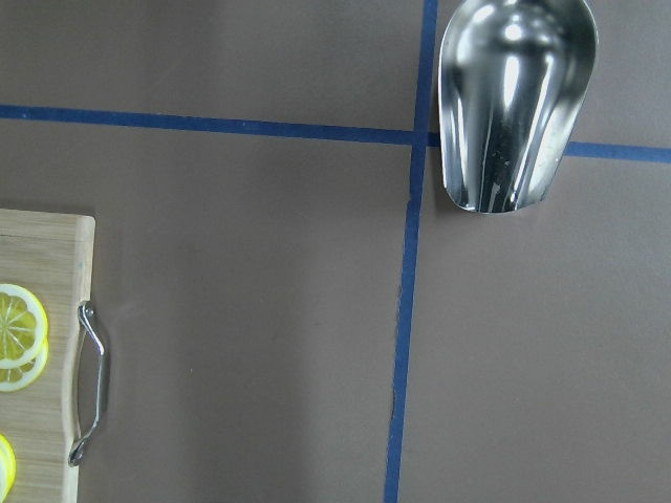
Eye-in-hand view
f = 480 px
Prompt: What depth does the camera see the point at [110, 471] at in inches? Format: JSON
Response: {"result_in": 13.9}

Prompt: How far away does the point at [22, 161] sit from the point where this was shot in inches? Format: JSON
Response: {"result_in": 13.8}

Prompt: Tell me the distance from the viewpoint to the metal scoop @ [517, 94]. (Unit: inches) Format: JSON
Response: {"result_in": 12.2}

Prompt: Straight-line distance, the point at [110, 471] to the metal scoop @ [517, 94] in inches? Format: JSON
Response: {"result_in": 15.2}

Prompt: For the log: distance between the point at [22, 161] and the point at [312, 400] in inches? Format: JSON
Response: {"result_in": 10.7}

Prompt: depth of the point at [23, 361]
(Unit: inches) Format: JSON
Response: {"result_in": 13.0}

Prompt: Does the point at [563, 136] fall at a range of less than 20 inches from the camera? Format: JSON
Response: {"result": true}

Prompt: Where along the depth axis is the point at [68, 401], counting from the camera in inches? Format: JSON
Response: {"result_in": 13.4}

